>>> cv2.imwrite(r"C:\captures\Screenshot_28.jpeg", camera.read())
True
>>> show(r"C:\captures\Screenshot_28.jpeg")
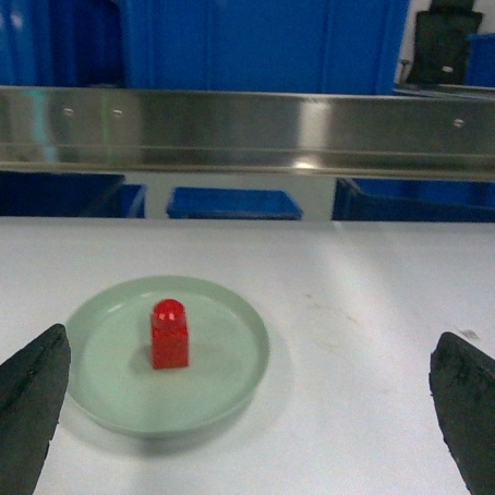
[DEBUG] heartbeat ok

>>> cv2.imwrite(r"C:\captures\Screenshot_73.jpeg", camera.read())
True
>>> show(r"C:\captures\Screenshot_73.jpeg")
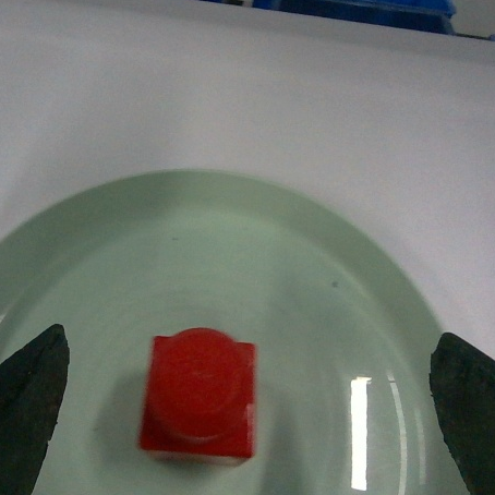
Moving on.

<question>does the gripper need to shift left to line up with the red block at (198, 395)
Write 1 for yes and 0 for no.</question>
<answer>1</answer>
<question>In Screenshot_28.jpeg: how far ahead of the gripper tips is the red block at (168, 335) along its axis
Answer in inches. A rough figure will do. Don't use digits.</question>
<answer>seven inches</answer>
